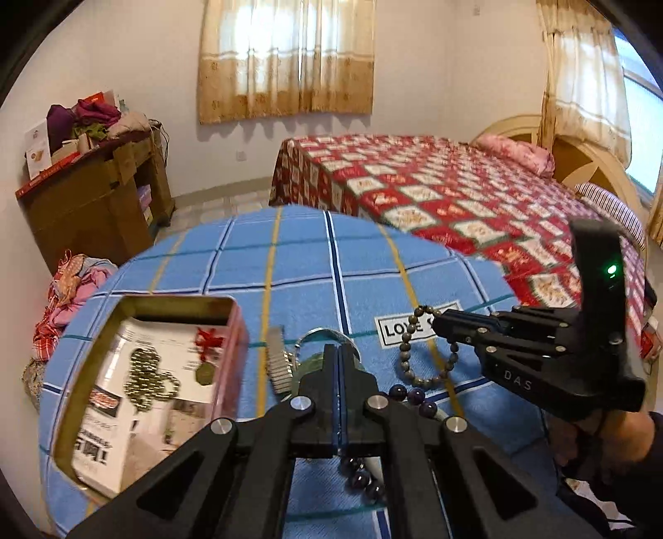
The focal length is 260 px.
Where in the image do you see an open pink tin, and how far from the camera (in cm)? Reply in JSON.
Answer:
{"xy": [232, 353], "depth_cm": 17.6}

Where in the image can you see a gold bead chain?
(145,373)

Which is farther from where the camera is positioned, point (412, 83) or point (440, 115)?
point (440, 115)

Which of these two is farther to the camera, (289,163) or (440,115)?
(440,115)

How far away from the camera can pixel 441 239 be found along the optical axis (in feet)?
1.295

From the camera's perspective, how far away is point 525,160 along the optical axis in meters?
1.208

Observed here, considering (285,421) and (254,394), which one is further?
(254,394)

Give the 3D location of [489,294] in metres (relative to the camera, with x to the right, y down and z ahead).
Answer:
(0.174, 0.009, 0.248)

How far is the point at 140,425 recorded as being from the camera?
5.63 inches

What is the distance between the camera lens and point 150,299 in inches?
8.08

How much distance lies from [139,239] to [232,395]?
1.275 m

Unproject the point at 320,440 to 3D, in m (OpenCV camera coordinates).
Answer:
(-0.004, 0.047, 0.067)

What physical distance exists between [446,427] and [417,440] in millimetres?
11

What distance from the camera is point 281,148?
1221 mm

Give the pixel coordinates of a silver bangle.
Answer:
(319,334)

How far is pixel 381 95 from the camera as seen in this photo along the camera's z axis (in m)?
1.829

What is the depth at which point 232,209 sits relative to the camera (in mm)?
1793

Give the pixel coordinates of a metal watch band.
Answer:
(276, 361)

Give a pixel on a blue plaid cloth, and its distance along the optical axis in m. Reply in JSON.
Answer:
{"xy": [290, 270], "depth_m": 0.297}

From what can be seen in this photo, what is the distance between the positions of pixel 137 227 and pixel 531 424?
149.2cm

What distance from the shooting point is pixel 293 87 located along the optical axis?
5.038ft

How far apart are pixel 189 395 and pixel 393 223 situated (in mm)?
423
